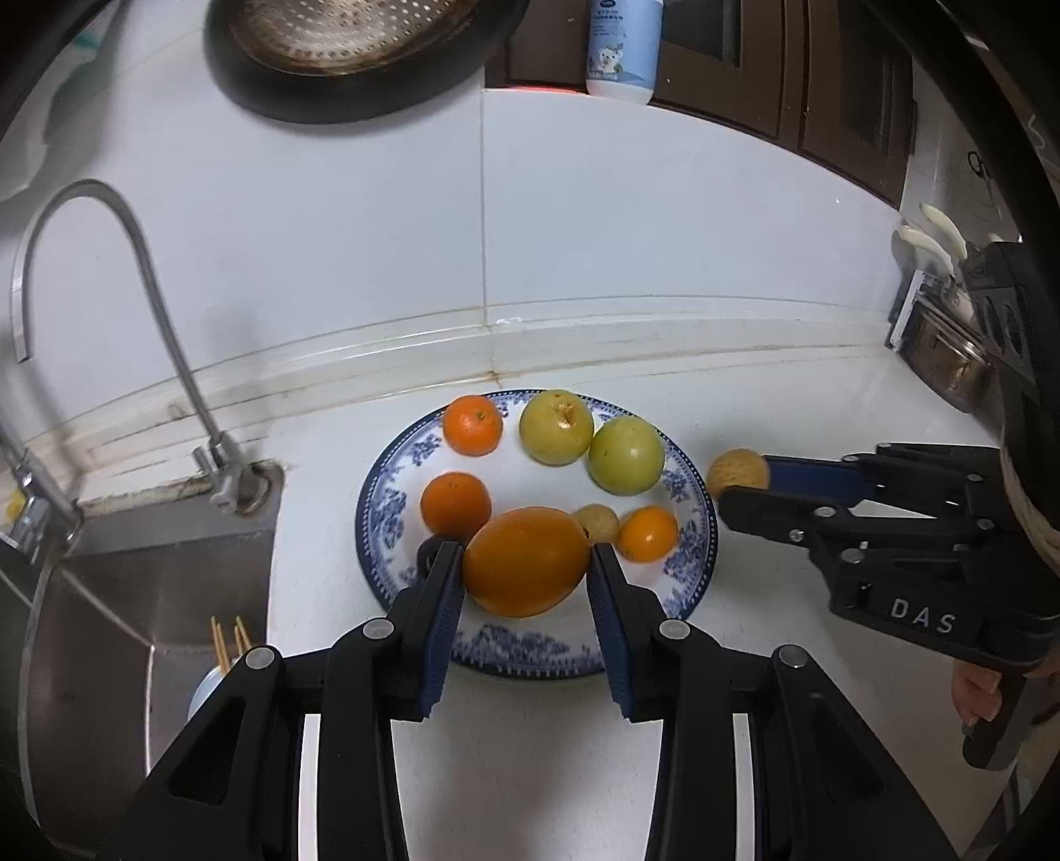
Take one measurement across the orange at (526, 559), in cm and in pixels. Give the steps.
Real size: about 3.1 cm
Edges: (526, 507), (526, 617)
Apparent size = 617 - 507 = 110 px
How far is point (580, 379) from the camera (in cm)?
35.0
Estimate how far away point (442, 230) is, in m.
0.265
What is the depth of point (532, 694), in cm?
15.9
